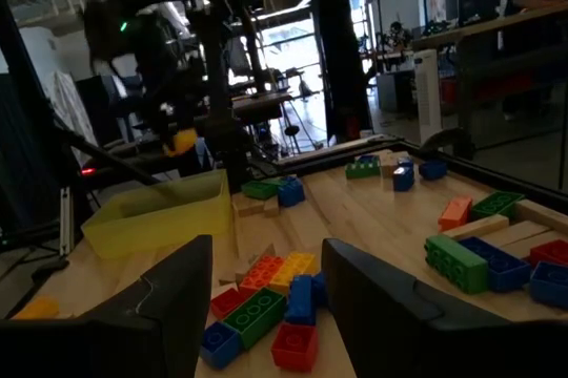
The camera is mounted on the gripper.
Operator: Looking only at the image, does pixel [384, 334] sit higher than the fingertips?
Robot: no
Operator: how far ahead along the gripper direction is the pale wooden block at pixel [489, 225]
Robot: 24.4 centimeters
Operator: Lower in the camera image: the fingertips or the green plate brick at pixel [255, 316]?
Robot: the green plate brick at pixel [255, 316]
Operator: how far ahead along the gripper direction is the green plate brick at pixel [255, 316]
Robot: 17.5 centimeters
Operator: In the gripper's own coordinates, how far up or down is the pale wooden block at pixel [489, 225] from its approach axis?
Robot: down 11.2 centimeters
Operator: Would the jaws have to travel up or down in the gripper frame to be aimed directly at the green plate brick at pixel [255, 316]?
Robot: down
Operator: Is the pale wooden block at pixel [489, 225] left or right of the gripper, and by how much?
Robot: right 26.6 centimeters
